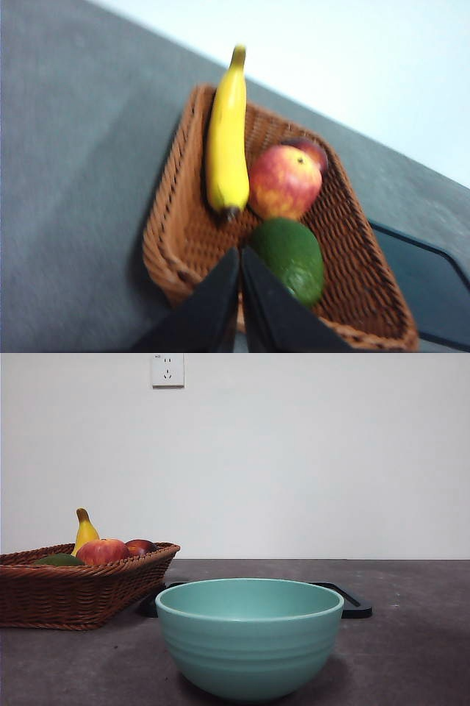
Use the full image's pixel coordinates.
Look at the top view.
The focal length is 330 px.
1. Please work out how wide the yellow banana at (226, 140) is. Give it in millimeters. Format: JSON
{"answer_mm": 38}
